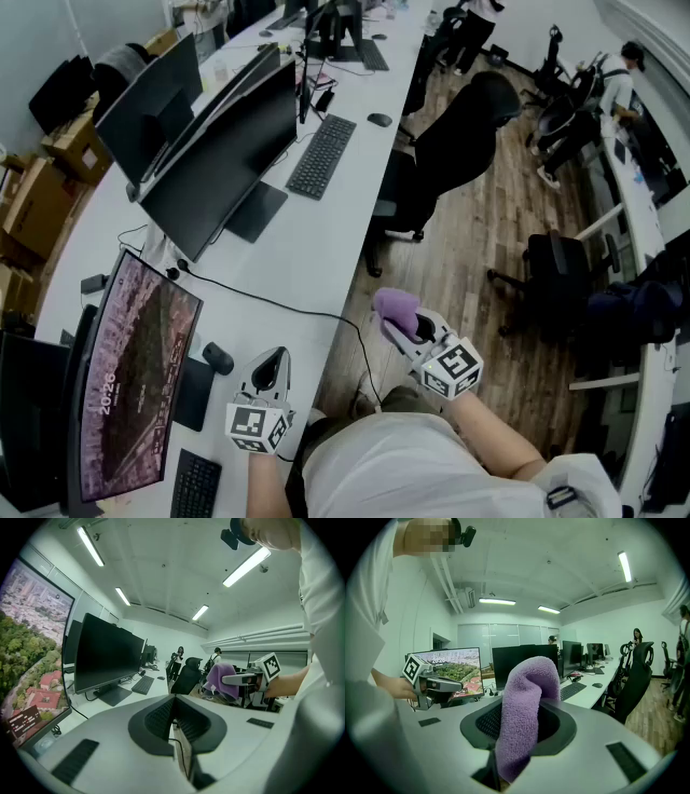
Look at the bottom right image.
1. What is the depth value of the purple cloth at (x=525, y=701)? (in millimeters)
about 68 millimeters
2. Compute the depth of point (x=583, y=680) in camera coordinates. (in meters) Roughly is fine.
about 0.79 meters
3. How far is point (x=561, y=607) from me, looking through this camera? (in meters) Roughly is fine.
about 4.12 meters
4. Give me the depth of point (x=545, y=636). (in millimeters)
about 3992 millimeters
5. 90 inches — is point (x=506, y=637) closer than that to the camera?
nope
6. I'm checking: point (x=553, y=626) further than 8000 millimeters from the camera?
nope
